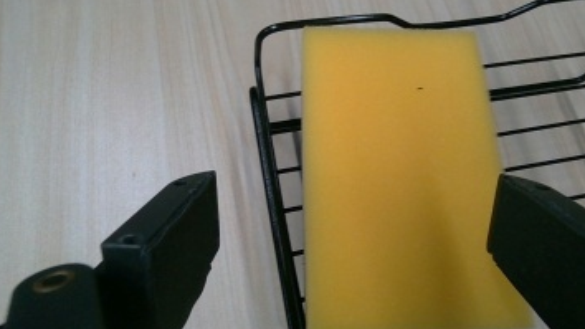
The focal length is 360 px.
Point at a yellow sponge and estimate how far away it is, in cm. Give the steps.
Position in the image: (402, 167)
Edges: (305, 185), (500, 173)
Size in pixels = √((500 - 305)² + (185 - 173)²) = 195 px
True size ≈ 7.2 cm
Distance from the camera = focal length × true size / size in pixels = 360 × 7.2 / 195 = 13.3 cm
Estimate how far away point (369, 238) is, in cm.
12.0
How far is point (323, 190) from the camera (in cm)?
12.4
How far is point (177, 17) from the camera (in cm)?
21.4
